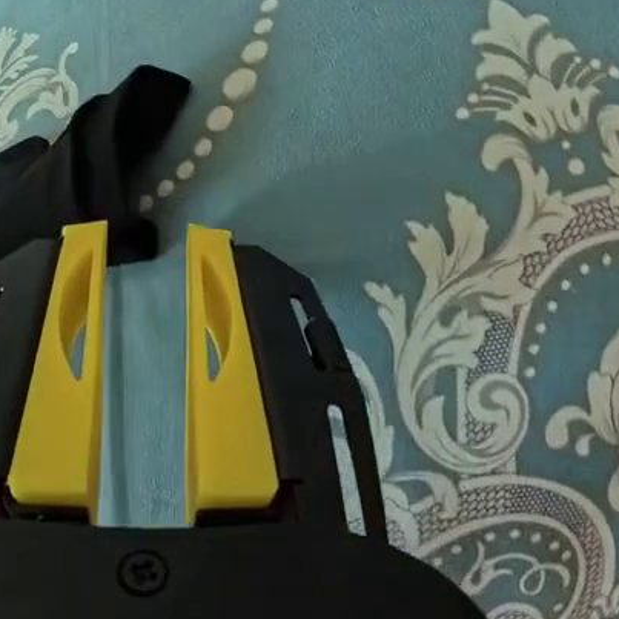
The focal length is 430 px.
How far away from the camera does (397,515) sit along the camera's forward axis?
0.12 m

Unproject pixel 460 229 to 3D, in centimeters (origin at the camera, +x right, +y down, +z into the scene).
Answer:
(4.4, -2.1, 12.3)

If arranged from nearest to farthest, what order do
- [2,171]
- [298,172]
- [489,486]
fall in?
1. [489,486]
2. [298,172]
3. [2,171]

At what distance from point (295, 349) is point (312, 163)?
76 millimetres

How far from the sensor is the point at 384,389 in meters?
0.13

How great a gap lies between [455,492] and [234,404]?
7.6 cm

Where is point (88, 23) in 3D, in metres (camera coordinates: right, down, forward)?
(-0.118, -0.167, 0.190)

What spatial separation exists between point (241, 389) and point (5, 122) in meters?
0.26

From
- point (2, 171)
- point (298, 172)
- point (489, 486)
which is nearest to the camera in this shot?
point (489, 486)

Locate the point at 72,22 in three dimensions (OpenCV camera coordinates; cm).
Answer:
(-13.3, -17.7, 19.6)

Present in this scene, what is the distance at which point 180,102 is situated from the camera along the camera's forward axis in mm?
163

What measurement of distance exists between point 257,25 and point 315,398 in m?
0.15

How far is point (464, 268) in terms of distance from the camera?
0.12 metres

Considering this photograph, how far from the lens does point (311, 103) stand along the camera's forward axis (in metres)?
0.14

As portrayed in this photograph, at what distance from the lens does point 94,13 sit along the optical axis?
0.625ft

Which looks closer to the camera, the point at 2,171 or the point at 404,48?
the point at 404,48

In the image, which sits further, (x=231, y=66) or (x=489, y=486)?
(x=231, y=66)

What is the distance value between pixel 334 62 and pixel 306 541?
14.6cm

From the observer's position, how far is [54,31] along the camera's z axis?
20.1 cm

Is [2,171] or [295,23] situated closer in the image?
[295,23]

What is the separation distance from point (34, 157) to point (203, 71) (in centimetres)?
11.0

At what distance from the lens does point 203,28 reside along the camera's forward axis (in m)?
0.16

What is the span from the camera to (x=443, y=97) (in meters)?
0.13
